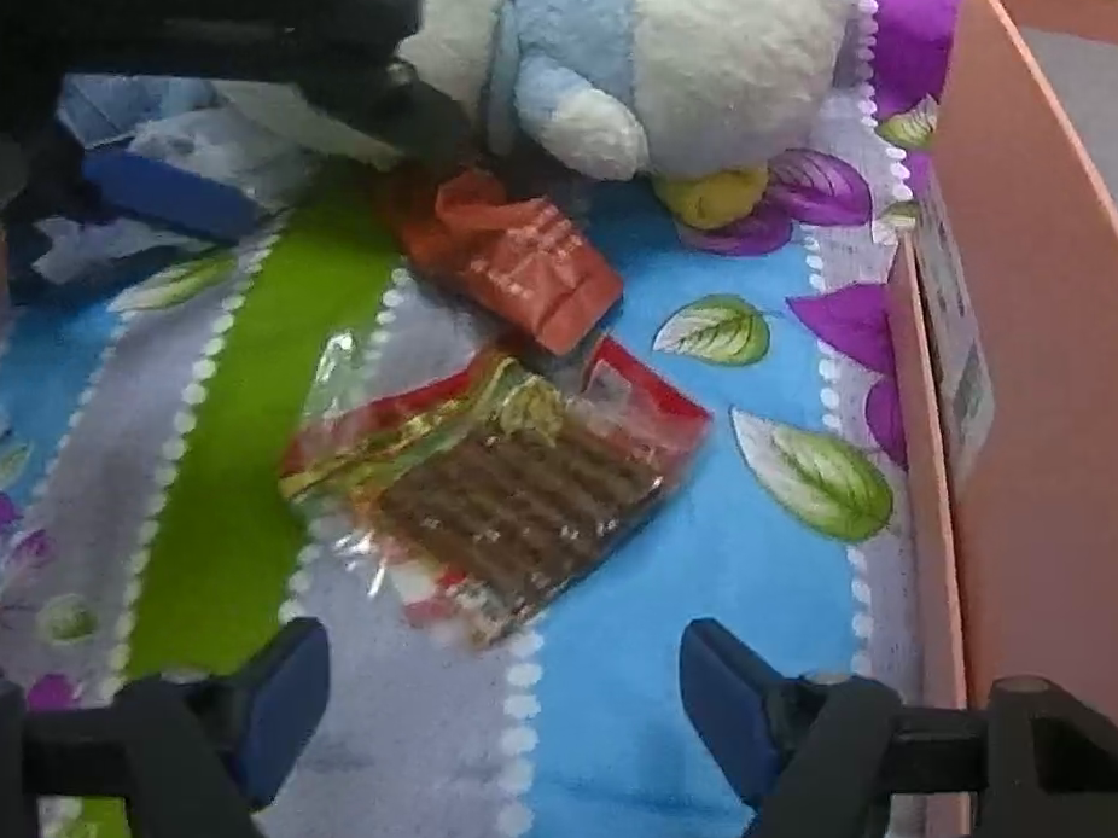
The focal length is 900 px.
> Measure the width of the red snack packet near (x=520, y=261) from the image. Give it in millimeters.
35
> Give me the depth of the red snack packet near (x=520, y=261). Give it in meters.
0.26
